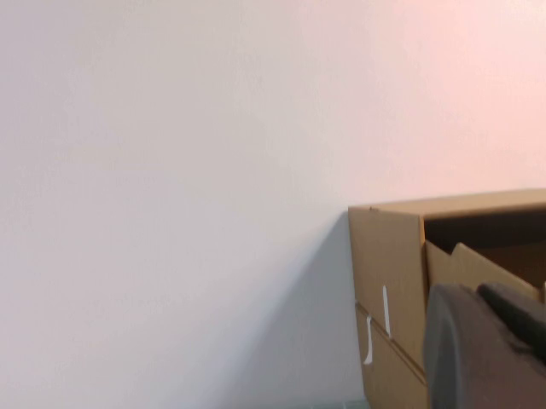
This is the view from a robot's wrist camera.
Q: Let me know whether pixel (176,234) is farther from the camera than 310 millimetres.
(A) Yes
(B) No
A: (A) Yes
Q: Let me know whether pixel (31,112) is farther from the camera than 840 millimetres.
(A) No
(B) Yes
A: (A) No
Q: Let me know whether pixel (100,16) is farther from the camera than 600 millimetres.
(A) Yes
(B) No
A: (B) No
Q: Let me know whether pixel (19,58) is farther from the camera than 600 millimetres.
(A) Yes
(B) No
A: (B) No
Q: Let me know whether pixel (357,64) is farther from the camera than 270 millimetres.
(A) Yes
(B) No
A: (A) Yes
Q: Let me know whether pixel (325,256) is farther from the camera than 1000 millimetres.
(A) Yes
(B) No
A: (B) No
